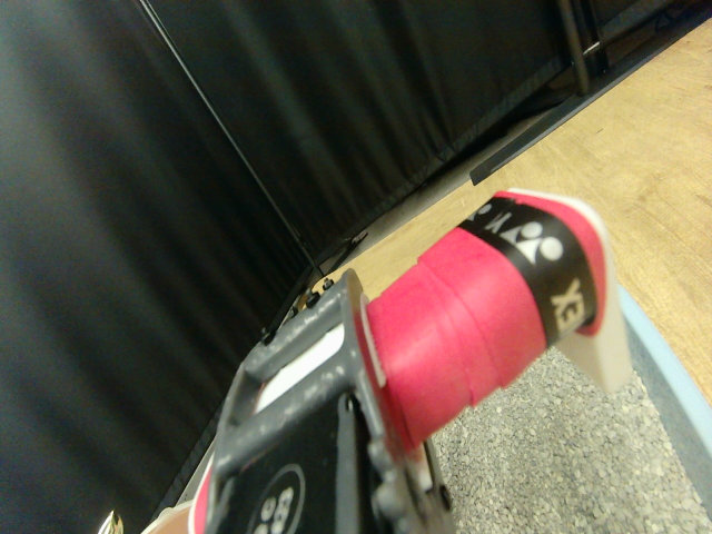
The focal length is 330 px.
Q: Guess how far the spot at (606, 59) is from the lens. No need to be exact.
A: 46 centimeters
